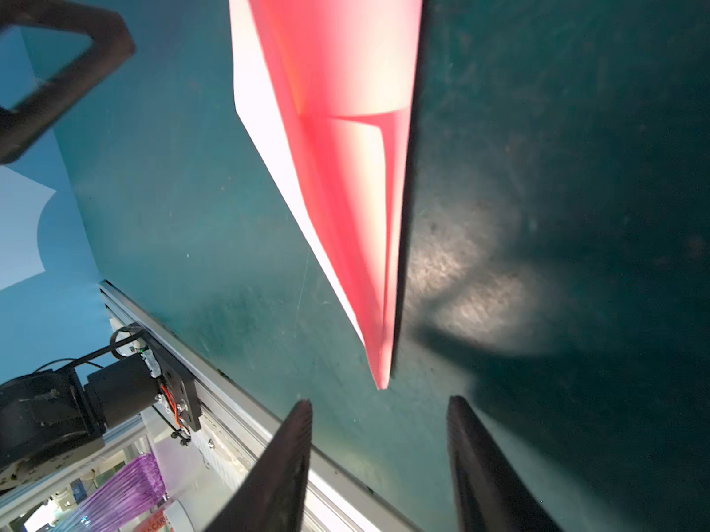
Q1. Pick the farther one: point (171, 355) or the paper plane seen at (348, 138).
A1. point (171, 355)

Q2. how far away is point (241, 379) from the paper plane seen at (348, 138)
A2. 0.206 m

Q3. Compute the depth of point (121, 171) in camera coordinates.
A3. 0.303 m

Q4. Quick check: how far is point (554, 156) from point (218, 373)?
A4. 0.298 m

